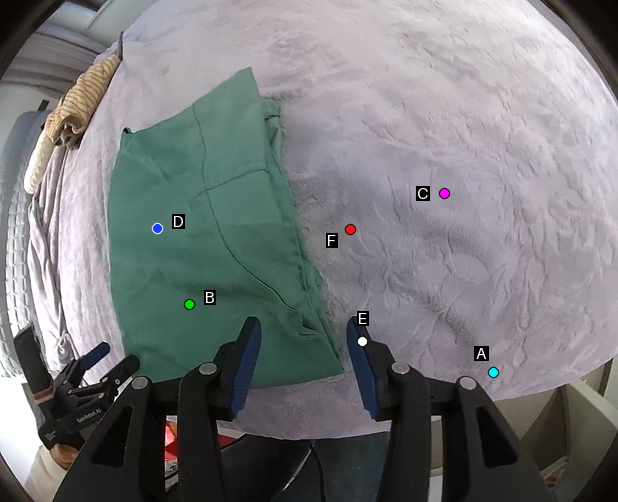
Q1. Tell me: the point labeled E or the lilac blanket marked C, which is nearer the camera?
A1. the point labeled E

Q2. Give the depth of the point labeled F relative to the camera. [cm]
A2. 17.1 centimeters

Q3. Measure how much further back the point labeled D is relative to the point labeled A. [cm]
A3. 6.8 centimeters

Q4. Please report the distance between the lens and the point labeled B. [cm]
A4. 18.1 centimeters

